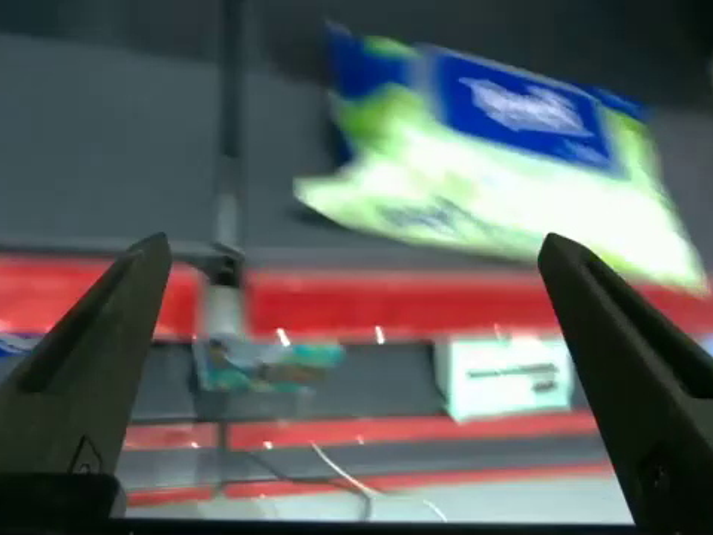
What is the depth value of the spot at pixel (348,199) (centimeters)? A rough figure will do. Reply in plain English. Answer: From the viewpoint of this photo, the spot at pixel (348,199) is 23 cm away.
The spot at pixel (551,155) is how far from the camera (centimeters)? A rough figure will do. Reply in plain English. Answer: The estimated depth of the spot at pixel (551,155) from the camera is 24 cm.
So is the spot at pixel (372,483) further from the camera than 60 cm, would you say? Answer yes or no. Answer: yes
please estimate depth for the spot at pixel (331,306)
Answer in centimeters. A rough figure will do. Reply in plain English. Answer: The distance between the lens and the spot at pixel (331,306) is 26 cm.
